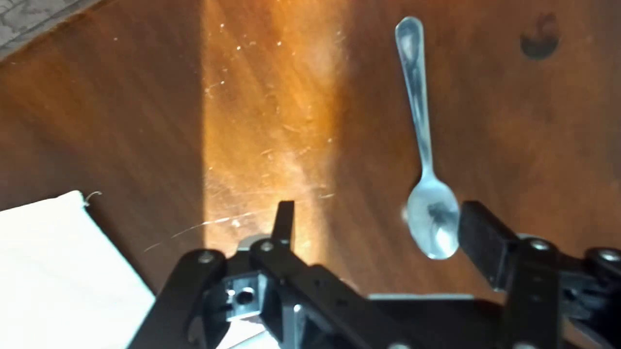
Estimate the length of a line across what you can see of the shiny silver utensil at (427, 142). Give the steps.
Real span ≈ 12.9 cm
Endpoints: (421, 23), (434, 258)
Span in the image = √((434 − 421)² + (258 − 23)²) = 235 px
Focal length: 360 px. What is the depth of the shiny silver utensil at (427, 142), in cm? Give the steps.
Distance from the camera = focal length × real span ÷ span in the image = 360 × 12.9 ÷ 235 = 19.8 cm
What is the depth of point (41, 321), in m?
0.240
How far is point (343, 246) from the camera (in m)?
0.226
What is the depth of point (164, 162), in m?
0.207
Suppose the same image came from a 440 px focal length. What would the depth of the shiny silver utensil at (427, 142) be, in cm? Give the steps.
Distance from the camera = focal length × real span ÷ span in the image = 440 × 12.9 ÷ 235 = 24.2 cm
